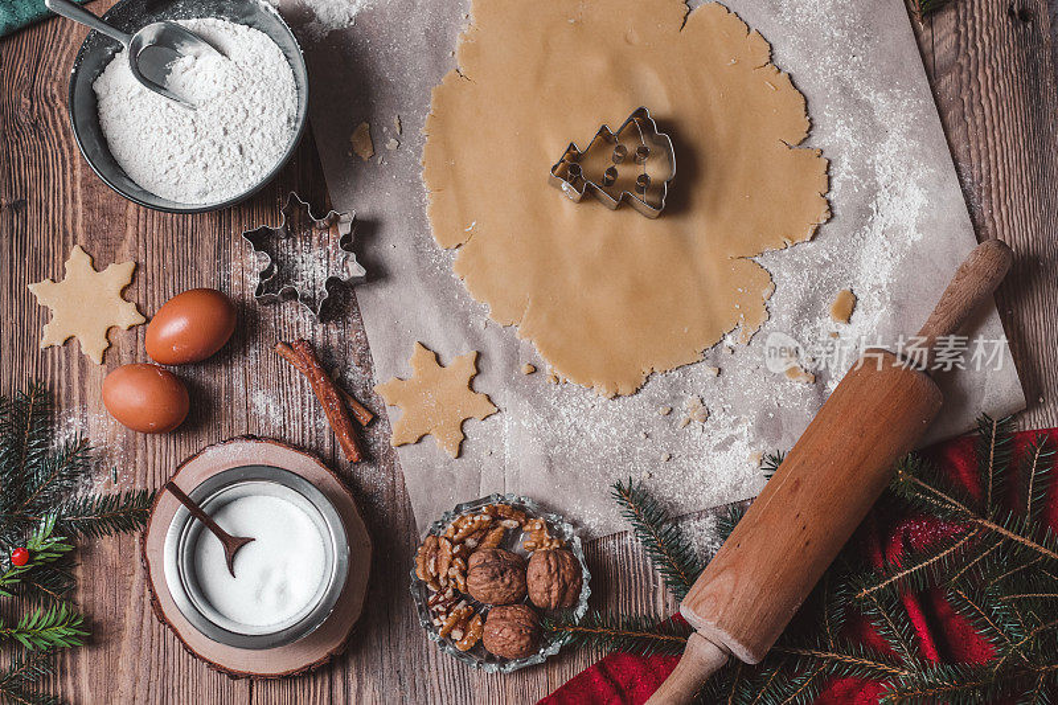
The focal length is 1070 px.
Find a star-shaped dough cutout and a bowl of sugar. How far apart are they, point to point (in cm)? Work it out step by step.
Star-shaped dough cutout: pixel (435, 400), depth ≈ 71.5 cm
Bowl of sugar: pixel (263, 565), depth ≈ 66.4 cm
Offset in the image plane ≈ 14.3 cm
Depth offset = 71.5 − 66.4 = 5.1 cm
Total distance = √(offset in the image plane² + depth offset²) = √(14.3² + 5.1²) = 15.2 cm
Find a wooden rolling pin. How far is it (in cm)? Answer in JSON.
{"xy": [819, 494], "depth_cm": 64.2}
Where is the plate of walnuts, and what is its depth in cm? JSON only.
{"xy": [499, 581], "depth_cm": 67.3}
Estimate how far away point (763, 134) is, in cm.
73.4
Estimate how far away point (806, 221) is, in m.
0.73
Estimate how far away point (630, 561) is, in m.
0.71
